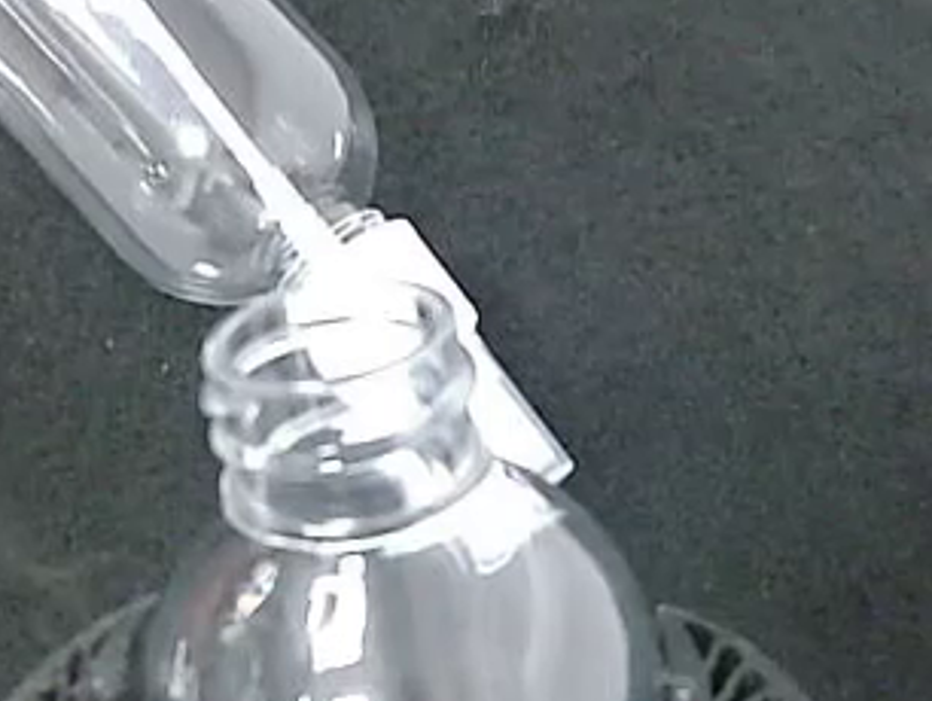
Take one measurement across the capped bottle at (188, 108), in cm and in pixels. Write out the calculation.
Actual span ≈ 4.0 cm
Opposite edges: (84, 208), (291, 11)
Span in pixels = sqrt((291 - 84)^2 + (208 - 11)^2) = 286 px
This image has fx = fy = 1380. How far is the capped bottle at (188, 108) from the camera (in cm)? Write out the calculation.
Depth = focal length * actual span / span in pixels = 1380 * 4.0 / 286 = 19.3 cm
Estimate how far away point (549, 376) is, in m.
0.20
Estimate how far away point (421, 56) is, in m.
0.22
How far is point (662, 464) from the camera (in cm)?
19.8
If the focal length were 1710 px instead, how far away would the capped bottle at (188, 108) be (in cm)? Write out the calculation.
Depth = focal length * actual span / span in pixels = 1710 * 4.0 / 286 = 23.9 cm
